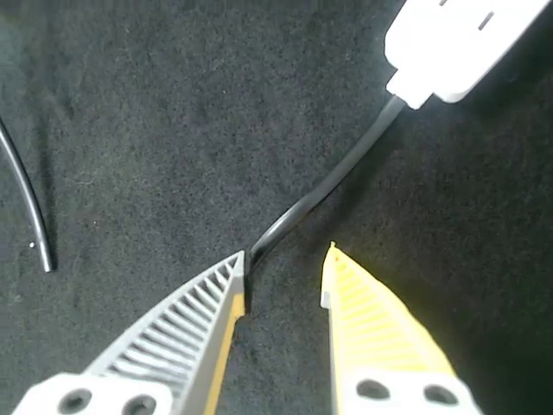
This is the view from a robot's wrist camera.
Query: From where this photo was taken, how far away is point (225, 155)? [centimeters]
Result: about 12.9 cm
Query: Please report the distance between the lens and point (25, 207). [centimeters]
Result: about 15.3 cm
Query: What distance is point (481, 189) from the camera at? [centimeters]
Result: about 10.9 cm
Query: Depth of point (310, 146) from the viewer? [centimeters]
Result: about 12.1 cm
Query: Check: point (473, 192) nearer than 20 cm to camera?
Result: yes
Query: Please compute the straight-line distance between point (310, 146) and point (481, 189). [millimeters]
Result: about 50 mm
